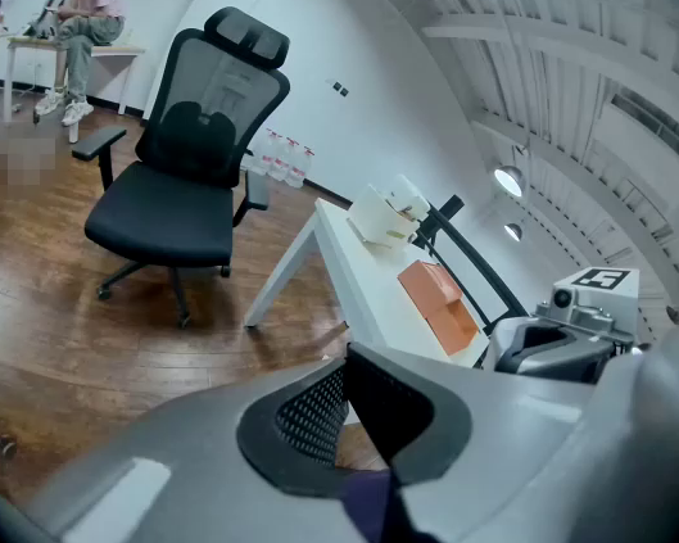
farther object (the orange box | the spot at x=505, y=268): spot at x=505, y=268
the spot at x=329, y=347 vs the spot at x=434, y=253 nearer camera: spot at x=329, y=347
depth excess of the spot at x=333, y=327 over the spot at x=386, y=257 (cm): 65.4
